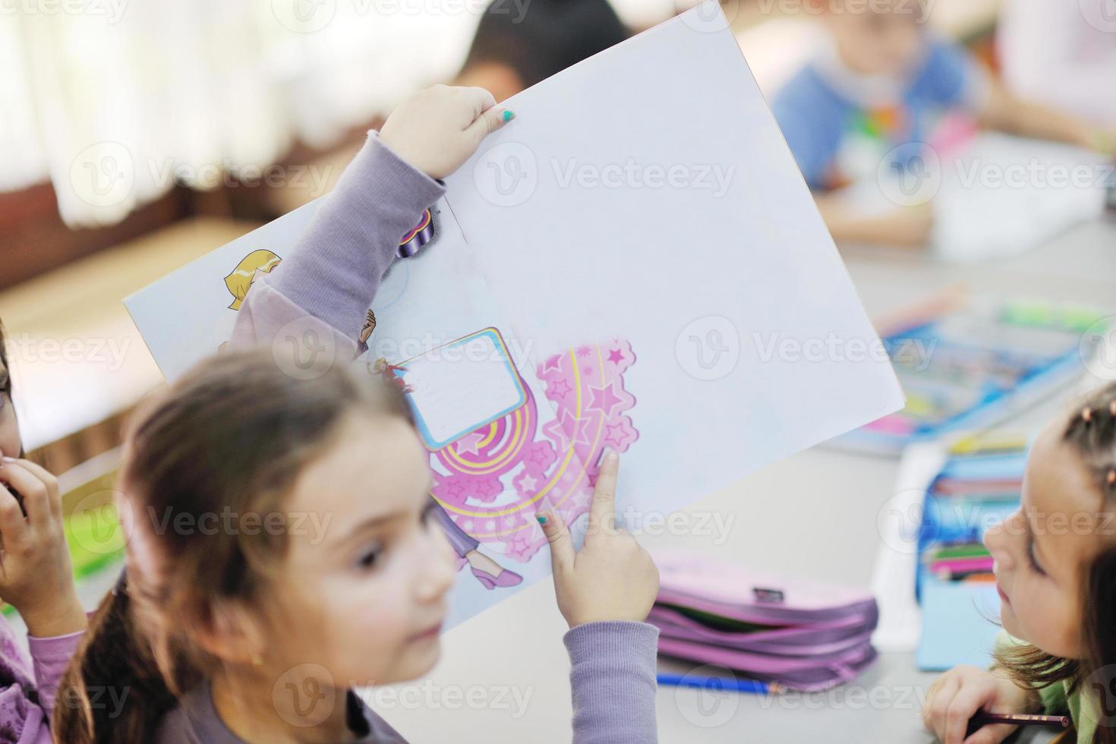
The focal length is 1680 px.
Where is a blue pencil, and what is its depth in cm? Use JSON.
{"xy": [720, 684], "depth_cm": 138.3}
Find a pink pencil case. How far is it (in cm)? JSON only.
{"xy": [761, 622], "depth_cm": 139.7}
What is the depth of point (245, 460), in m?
1.095
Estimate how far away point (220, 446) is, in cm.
109.7
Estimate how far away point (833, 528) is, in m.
1.574
